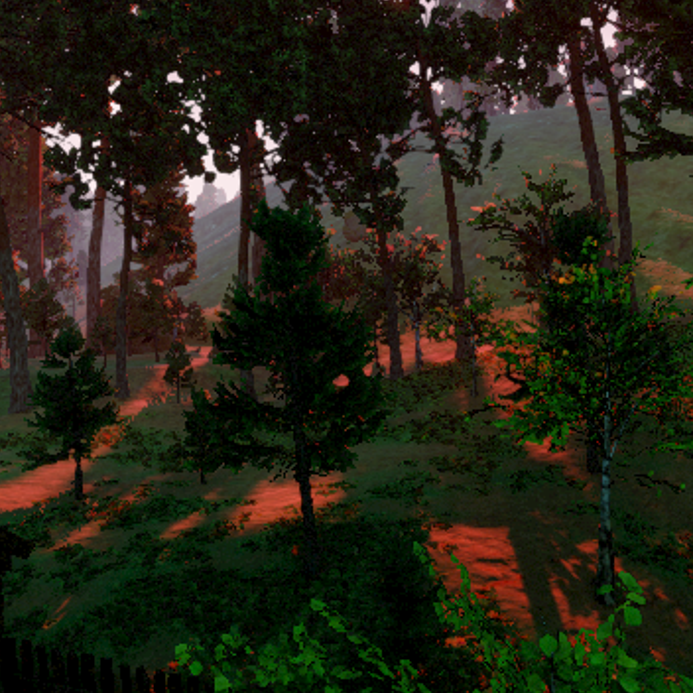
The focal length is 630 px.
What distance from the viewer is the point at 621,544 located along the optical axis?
17.0 m

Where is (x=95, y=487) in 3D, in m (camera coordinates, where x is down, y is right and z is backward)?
(5.36, -9.76, -26.26)

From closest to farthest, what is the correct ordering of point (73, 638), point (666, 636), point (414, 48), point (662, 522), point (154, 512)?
point (666, 636) < point (73, 638) < point (662, 522) < point (154, 512) < point (414, 48)

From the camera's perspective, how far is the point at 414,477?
73.4 ft

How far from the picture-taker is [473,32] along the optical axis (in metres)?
32.5

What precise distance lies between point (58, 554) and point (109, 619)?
4517 mm

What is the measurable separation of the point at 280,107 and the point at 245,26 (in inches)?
185

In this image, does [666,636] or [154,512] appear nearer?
[666,636]

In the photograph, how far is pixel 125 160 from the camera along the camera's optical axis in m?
32.8

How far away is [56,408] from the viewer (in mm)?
24542

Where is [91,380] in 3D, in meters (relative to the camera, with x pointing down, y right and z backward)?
(1.12, -9.33, -24.25)

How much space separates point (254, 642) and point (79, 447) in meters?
12.3

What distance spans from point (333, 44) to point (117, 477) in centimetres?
2384

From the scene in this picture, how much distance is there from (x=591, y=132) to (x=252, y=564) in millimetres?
34749

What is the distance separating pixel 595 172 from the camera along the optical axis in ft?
128

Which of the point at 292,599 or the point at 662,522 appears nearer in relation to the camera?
the point at 292,599

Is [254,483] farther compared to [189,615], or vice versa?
[254,483]

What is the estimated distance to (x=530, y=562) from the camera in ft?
52.0

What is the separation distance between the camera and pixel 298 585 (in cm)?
1550

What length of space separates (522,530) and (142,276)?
171 ft

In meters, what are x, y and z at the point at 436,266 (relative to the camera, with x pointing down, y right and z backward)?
(-5.05, 5.63, -38.27)

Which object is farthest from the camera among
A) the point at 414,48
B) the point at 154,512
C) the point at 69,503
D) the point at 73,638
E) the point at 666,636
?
the point at 414,48

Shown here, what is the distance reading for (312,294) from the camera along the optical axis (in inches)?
549
